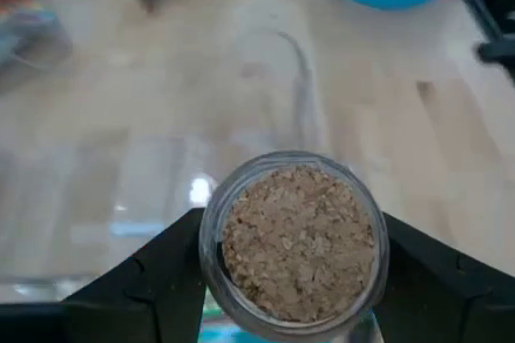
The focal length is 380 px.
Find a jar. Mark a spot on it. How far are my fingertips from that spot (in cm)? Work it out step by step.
Where the fingertips would meet: pixel (278, 219), depth: about 11.0 cm
Jar: pixel (285, 331), depth: about 6.8 cm
Forward = object depth - fingertip depth = 6.8 - 11.0 = -4.2 cm
Right of the fingertips: about -0.3 cm
Down from the fingertips: about 1.3 cm
Distance = sqrt(forward^2 + right^2 + down^2) = sqrt((-4.2)^2 + (-0.3)^2 + 1.3^2) = 4.4 cm
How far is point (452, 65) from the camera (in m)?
0.382
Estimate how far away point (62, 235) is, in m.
0.306
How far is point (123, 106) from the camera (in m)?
0.385
